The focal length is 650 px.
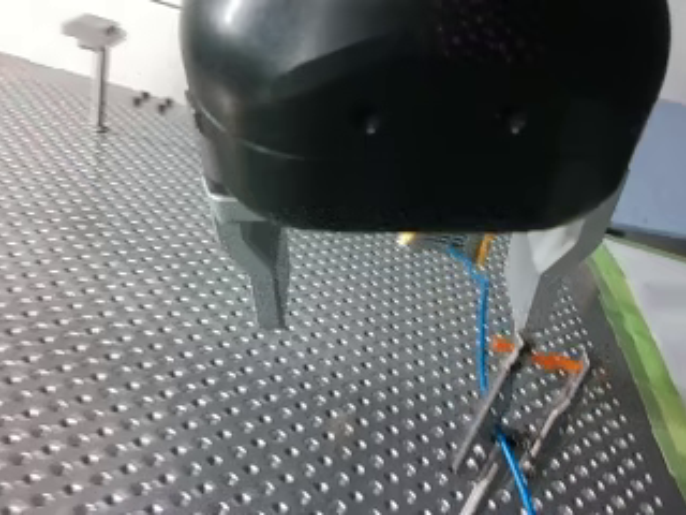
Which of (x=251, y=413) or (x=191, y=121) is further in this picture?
(x=191, y=121)

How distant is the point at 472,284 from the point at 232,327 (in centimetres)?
26.0

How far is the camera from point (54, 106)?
2.384 ft

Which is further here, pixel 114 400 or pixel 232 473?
pixel 114 400

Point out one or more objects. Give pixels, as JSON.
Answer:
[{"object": "blue cable", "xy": [483, 325]}]

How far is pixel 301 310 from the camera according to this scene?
506 millimetres

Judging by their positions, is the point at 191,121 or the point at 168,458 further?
the point at 191,121

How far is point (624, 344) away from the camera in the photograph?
596mm

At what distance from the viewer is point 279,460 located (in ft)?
1.201

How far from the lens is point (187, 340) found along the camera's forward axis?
0.437 m

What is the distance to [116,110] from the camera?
2.518ft

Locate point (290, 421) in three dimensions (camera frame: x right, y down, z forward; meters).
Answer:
(-0.032, 0.100, 0.394)

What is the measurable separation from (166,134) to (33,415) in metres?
0.456

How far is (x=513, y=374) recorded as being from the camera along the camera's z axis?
0.222 m

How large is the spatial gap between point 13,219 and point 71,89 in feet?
1.095

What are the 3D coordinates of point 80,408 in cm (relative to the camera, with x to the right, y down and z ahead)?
(-14.5, 8.3, 36.1)

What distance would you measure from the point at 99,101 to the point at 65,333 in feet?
1.159

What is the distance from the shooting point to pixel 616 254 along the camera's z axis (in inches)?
31.70
